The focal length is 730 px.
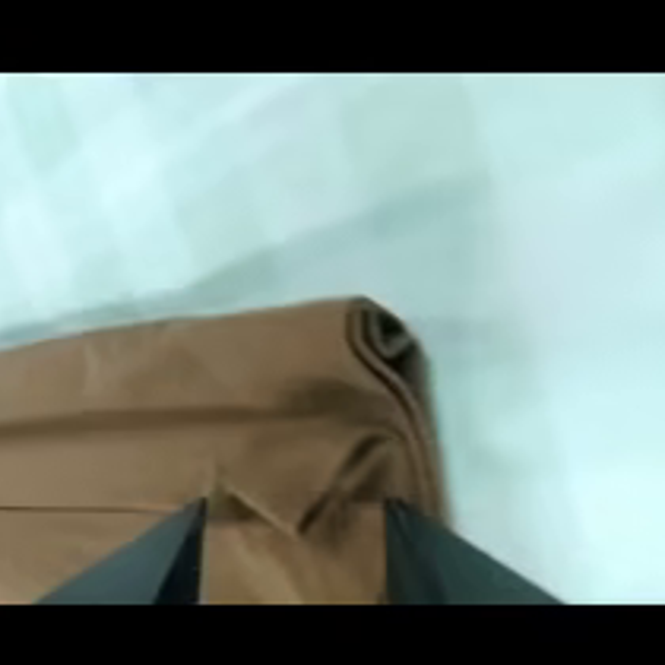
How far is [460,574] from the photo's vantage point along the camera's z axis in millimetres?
143

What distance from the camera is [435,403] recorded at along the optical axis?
231 mm

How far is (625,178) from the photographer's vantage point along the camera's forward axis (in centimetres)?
18.2

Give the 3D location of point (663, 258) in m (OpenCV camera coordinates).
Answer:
(0.079, -0.018, 0.182)

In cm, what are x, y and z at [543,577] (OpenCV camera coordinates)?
(6.5, 7.6, 22.4)

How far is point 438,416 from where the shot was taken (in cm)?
23.1

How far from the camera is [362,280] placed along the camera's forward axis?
0.235 metres

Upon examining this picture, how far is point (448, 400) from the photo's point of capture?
0.749 feet

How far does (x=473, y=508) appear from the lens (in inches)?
9.17

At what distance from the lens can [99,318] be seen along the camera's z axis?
324mm

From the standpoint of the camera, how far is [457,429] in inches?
9.00

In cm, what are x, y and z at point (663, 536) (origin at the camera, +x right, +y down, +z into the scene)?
(8.9, 5.5, 19.9)
